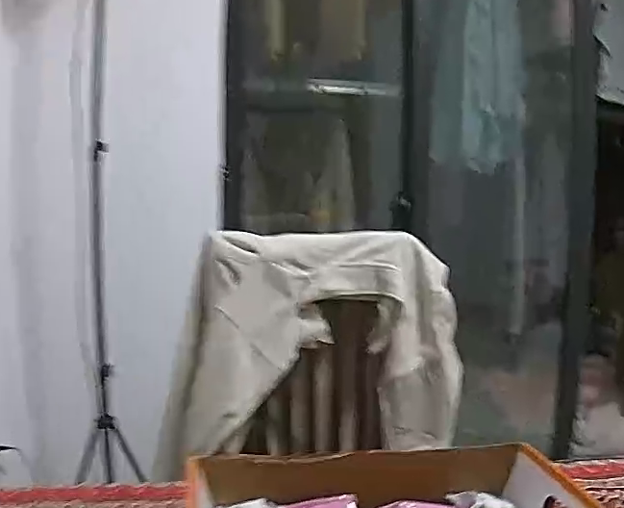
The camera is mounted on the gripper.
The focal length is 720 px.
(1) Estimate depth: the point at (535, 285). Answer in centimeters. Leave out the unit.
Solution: 235
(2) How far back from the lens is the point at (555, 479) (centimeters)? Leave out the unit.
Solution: 59
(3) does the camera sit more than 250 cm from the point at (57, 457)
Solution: No
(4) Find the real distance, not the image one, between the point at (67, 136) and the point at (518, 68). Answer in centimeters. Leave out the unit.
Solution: 142
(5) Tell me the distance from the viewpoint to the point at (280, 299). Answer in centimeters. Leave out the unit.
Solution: 138
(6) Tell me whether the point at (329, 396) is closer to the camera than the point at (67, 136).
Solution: Yes
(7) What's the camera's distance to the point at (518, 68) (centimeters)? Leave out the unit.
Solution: 228
